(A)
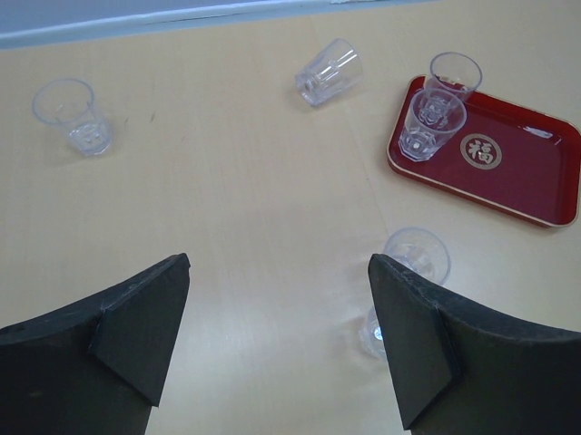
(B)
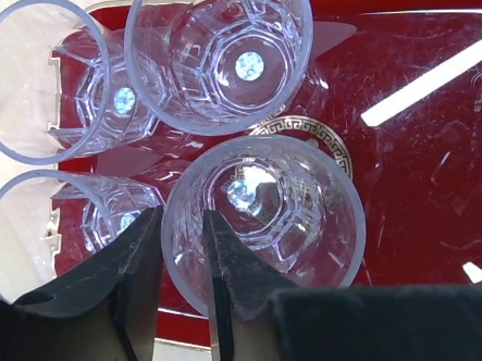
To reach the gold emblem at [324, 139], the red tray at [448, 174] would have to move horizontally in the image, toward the left.
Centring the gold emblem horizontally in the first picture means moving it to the left.
